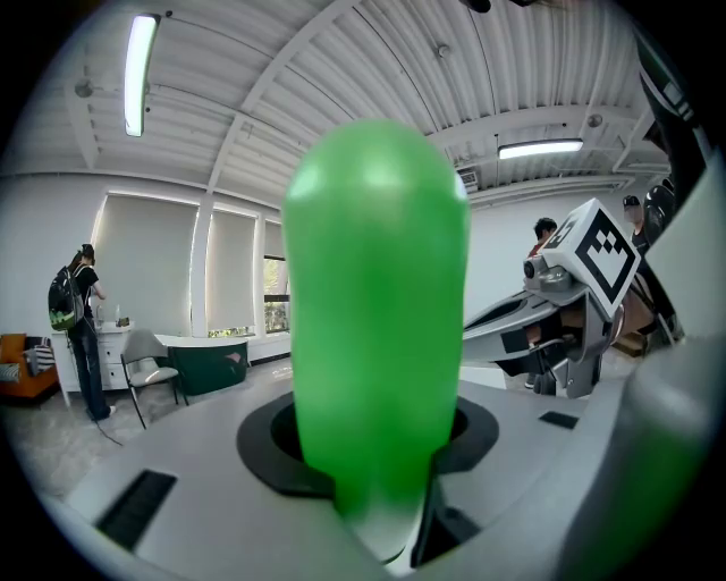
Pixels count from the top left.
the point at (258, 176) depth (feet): 7
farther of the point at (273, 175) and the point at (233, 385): point at (273, 175)
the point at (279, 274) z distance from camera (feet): 10
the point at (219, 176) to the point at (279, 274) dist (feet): 7
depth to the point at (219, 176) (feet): 6
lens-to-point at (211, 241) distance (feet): 7
